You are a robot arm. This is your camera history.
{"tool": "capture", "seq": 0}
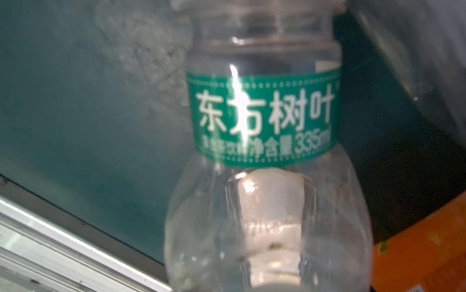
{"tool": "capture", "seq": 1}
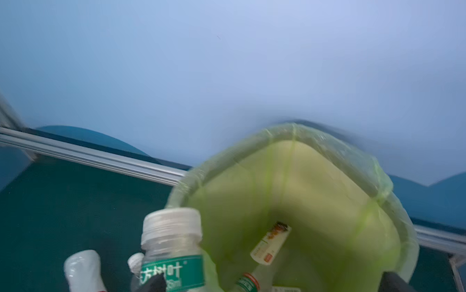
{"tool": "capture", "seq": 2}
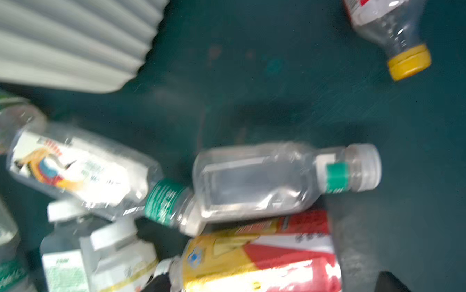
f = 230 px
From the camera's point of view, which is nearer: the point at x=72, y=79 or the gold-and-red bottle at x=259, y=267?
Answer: gold-and-red bottle at x=259, y=267
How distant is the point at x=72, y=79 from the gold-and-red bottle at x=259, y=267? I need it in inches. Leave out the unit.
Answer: 8.6
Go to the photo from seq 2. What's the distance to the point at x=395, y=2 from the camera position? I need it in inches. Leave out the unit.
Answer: 6.2
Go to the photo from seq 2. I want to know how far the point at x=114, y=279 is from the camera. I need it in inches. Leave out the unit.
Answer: 9.8
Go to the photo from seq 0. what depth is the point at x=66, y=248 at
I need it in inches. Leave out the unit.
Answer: 6.1
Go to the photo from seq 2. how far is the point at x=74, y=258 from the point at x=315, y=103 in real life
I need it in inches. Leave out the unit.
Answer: 11.9
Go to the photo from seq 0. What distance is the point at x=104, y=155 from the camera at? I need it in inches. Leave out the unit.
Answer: 4.6
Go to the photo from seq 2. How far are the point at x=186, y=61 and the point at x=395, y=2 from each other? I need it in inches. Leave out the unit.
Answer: 8.1
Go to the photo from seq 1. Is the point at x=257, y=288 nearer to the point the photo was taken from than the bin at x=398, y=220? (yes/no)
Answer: No
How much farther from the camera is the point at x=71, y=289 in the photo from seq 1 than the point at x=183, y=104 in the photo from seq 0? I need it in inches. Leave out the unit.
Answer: 15.1
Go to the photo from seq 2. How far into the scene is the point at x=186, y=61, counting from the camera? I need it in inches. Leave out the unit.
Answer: 10.9
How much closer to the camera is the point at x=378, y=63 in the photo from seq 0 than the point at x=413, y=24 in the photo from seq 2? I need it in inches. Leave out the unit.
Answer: 3.4
